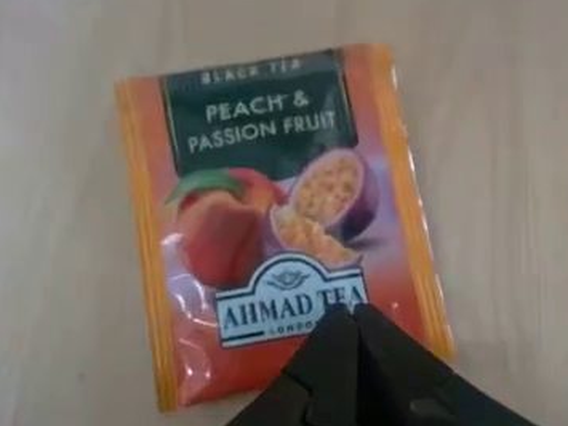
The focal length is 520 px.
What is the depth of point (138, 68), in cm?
13.6
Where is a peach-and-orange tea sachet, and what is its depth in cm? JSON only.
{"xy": [272, 207], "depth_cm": 11.8}
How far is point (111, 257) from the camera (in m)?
0.124
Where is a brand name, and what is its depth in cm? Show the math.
Location: (272, 313)
Edge pixels: (215, 308), (364, 281)
Span in pixels = √((364 - 215)² + (308 - 281)²) = 151 px
Physical span ≈ 3.3 cm
Depth = focal length · physical span / span in pixels = 520 · 3.3 / 151 = 11.4 cm
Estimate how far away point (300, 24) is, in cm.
13.5
